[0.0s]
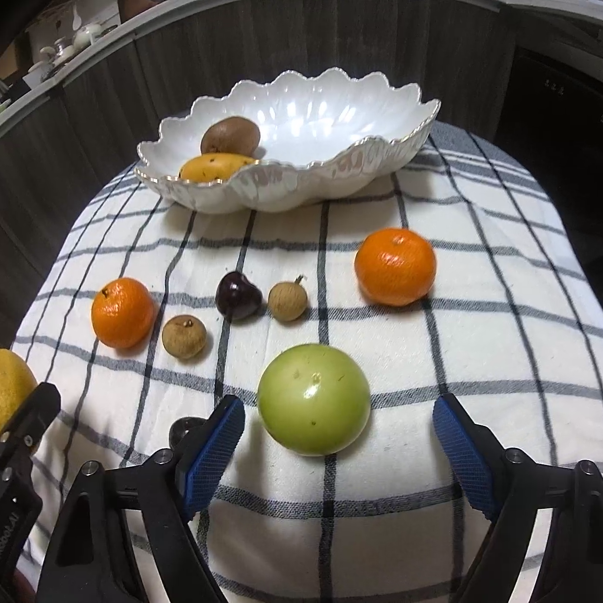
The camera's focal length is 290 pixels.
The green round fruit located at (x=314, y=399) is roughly 4.6 centimeters across.
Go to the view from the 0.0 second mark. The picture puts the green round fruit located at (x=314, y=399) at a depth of 9.9 centimeters.
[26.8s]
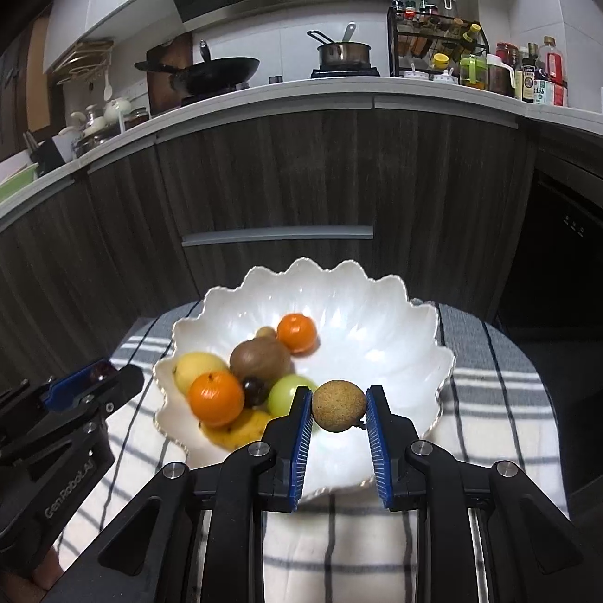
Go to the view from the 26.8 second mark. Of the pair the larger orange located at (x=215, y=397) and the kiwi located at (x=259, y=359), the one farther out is the kiwi.
